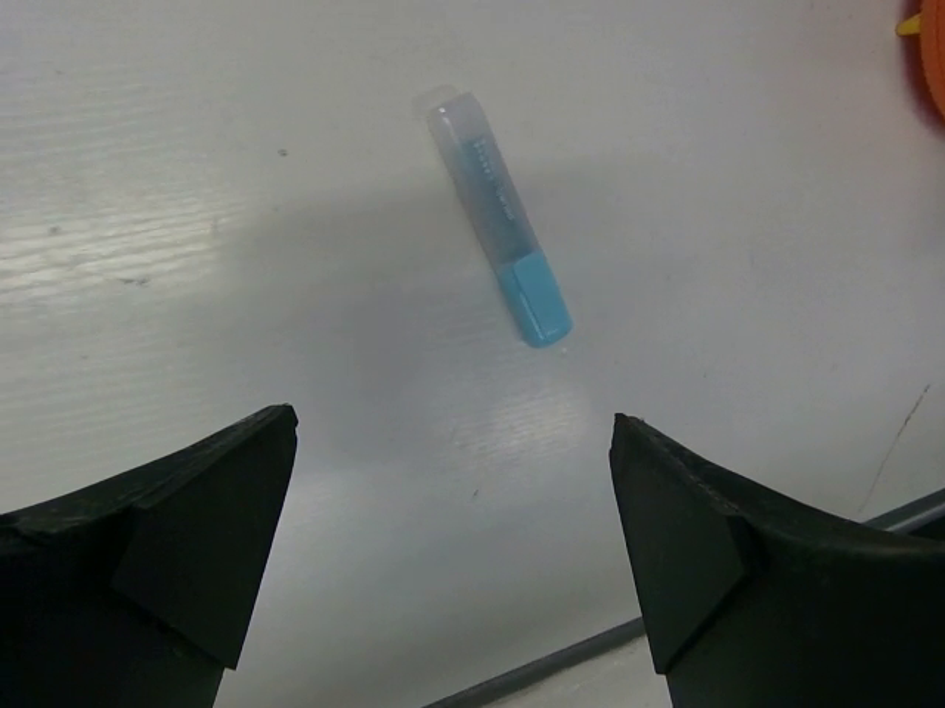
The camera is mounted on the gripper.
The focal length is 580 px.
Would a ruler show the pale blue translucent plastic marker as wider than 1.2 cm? yes
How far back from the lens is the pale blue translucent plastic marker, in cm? around 25.1 cm
